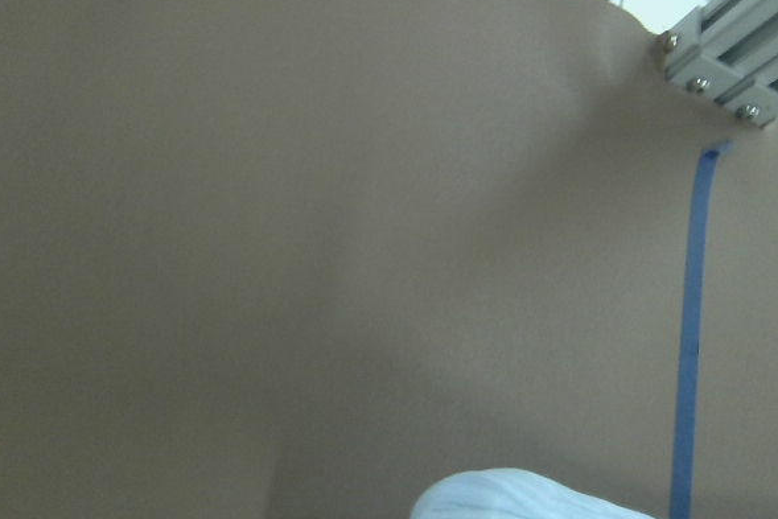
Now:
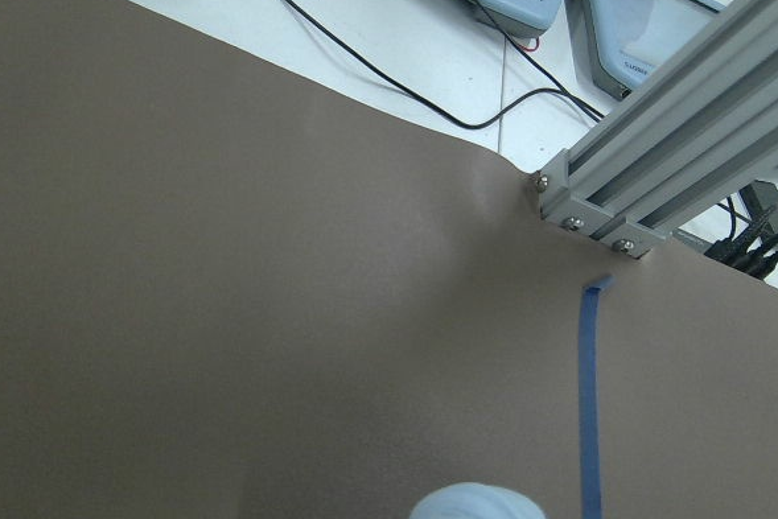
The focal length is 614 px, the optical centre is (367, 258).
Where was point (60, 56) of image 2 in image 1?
out of view
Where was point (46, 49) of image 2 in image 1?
out of view
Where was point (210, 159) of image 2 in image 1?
[351, 2]
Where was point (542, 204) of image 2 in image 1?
[668, 64]
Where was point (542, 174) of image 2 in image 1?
[671, 34]
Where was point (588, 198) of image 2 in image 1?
[719, 57]
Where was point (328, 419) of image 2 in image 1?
[453, 241]
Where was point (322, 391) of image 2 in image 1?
[448, 217]
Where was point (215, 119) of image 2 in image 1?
out of view
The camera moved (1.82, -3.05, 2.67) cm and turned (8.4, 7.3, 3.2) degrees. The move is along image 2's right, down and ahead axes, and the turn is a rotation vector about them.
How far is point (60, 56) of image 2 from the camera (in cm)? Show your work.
Same point in image 1: out of view, so can't triangulate
Estimated depth ≈ 25.8 cm
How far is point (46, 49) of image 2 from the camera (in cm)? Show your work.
Same point in image 1: out of view, so can't triangulate
Estimated depth ≈ 25.7 cm
